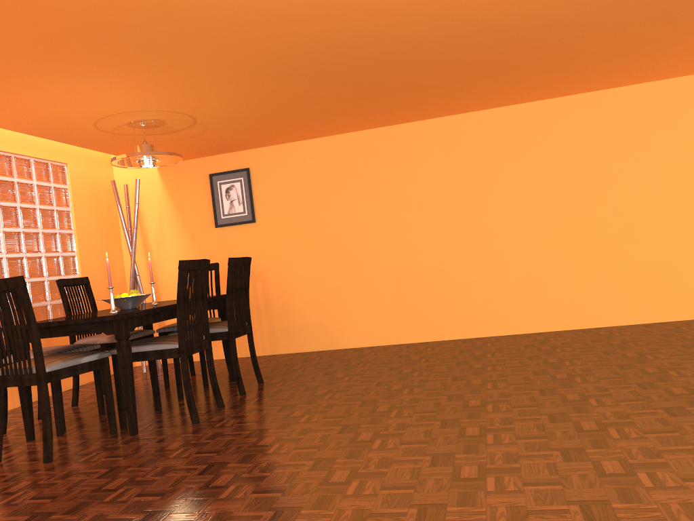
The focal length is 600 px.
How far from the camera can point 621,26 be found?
304 centimetres

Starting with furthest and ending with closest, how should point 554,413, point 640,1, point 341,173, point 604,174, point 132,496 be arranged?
point 341,173
point 604,174
point 640,1
point 554,413
point 132,496

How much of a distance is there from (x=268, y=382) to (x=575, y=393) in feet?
6.15

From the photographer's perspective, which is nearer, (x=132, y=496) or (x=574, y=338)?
(x=132, y=496)

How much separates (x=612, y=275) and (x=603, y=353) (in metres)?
1.10

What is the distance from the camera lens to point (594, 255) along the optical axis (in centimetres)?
440

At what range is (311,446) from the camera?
234cm

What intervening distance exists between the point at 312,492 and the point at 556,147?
11.3 ft

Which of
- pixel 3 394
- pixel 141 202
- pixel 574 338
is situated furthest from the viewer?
pixel 141 202

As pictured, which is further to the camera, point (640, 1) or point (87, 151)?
point (87, 151)

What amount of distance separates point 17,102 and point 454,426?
106 inches

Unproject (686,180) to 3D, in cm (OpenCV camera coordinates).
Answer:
(240, -56, 425)

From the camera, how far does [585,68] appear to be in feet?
12.2

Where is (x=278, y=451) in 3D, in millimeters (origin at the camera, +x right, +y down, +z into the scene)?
(-264, 738, 2326)

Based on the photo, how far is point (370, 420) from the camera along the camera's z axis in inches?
103

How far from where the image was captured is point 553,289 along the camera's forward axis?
4473 mm

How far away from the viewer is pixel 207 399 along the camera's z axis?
3.49 meters

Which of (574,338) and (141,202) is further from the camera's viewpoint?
(141,202)

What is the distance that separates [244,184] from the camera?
4994 millimetres

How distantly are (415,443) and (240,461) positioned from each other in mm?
658

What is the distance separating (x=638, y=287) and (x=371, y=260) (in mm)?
1970

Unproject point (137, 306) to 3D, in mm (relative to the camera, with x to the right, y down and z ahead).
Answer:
(-1240, 275, 3564)

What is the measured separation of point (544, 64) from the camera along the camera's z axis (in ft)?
11.6
